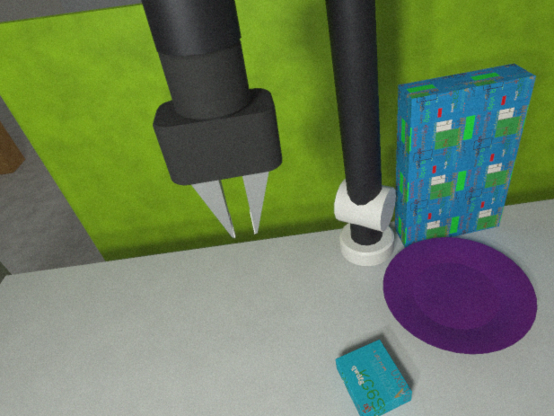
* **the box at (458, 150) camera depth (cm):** 62.0
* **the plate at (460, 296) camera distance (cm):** 63.3
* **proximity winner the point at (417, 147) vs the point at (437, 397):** point at (437, 397)
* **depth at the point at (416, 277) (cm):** 67.8
